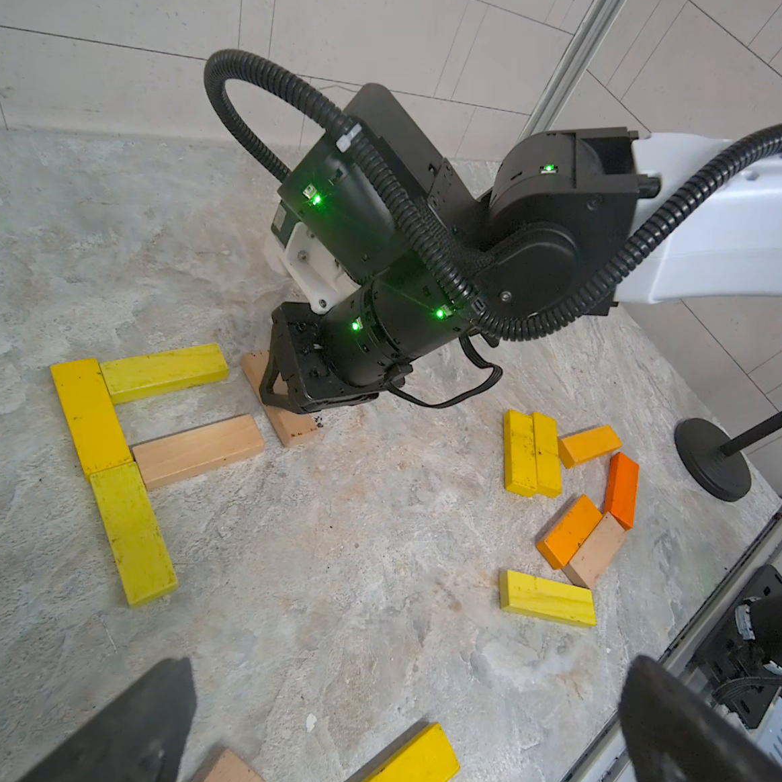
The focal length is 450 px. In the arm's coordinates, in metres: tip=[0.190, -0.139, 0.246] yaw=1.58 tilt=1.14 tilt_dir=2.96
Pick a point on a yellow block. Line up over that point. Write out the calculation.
Yellow block: pixel (140, 554)
Spot straight below the gripper: (260, 734)
Gap right in the image: about -0.091 m
Gap up in the image: about 0.088 m
Image right, in the arm's axes = (cos(yaw), sin(yaw)) = (cos(1.58), sin(1.58)) = (-0.009, 1.000)
Image up, in the arm's axes = (-sin(yaw), cos(yaw)) = (-1.000, -0.009)
Move = gap right * image right + gap up * image up = -0.091 * (-0.009, 1.000) + 0.088 * (-1.000, -0.009) = (-0.087, -0.092) m
New position = tip + move = (0.190, -0.139) + (-0.087, -0.092) = (0.103, -0.231) m
Distance to move = sqrt((-0.087)^2 + (-0.092)^2) = 0.127 m
Lined up before moving (within 0.02 m)? 0.127 >= 0.02, so no
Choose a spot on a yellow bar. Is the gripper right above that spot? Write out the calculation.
Yellow bar: pixel (150, 375)
Spot straight below the gripper: (260, 734)
Gap right in the image: about -0.123 m
Gap up in the image: about 0.211 m
Image right, in the arm's axes = (cos(yaw), sin(yaw)) = (cos(1.58), sin(1.58)) = (-0.009, 1.000)
Image up, in the arm's axes = (-sin(yaw), cos(yaw)) = (-1.000, -0.009)
Move = gap right * image right + gap up * image up = -0.123 * (-0.009, 1.000) + 0.211 * (-1.000, -0.009) = (-0.210, -0.125) m
New position = tip + move = (0.190, -0.139) + (-0.210, -0.125) = (-0.020, -0.264) m
Distance to move = sqrt((-0.210)^2 + (-0.125)^2) = 0.244 m
Lined up (within 0.02 m)? 0.244 >= 0.02, so no
